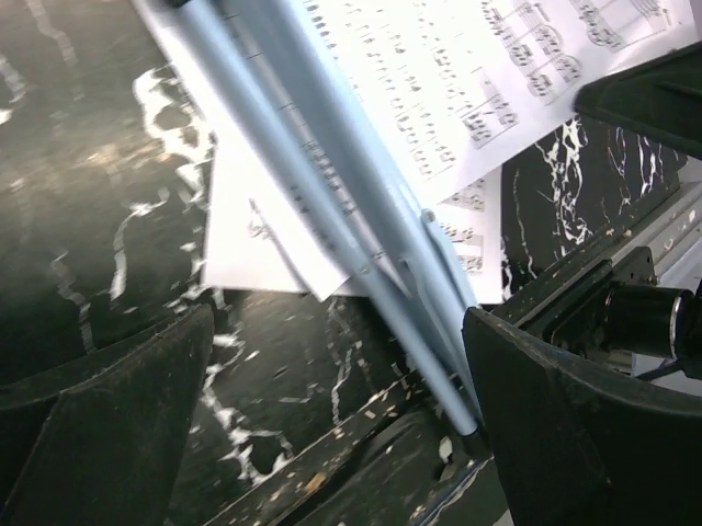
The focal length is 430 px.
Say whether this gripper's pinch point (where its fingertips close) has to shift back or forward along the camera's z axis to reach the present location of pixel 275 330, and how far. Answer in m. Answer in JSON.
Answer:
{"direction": "forward", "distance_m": 0.072}

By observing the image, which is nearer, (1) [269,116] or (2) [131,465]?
(2) [131,465]

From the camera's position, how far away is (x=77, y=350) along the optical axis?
0.17 meters

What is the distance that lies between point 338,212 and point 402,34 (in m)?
0.12

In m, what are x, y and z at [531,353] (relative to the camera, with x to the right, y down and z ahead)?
(0.044, 0.020, 0.099)

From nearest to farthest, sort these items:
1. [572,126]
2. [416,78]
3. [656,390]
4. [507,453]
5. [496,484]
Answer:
[656,390], [507,453], [416,78], [496,484], [572,126]

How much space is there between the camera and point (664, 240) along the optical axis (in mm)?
487

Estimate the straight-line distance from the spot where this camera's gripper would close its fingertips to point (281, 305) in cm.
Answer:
7.9

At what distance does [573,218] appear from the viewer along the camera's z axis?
376 millimetres

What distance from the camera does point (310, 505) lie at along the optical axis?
0.24 meters

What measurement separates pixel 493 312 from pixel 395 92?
6.79 inches

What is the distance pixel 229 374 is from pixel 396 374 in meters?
0.11

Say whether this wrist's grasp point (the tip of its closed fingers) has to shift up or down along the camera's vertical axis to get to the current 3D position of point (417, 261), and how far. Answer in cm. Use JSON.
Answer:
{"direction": "up", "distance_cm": 2.1}

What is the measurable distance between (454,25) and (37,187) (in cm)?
23.9

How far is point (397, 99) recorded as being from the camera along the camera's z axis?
0.25 meters

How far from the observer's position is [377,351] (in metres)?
0.26

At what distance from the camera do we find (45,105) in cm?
16.5

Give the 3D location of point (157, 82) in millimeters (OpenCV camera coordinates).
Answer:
(-81, -81, 187)

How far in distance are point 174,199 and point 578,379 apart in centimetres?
17.2

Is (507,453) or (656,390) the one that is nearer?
(656,390)

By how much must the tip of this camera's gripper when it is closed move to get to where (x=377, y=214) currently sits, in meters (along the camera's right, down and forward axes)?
(0.020, -0.045, 0.069)

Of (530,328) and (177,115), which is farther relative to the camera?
(530,328)

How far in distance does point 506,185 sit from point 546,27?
10.8 cm

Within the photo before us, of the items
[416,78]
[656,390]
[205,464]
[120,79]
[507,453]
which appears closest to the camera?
[656,390]

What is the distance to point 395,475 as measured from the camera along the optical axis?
0.898ft

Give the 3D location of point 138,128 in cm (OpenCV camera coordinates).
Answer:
(-8.8, -5.9, 18.3)

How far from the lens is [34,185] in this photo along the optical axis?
0.16m
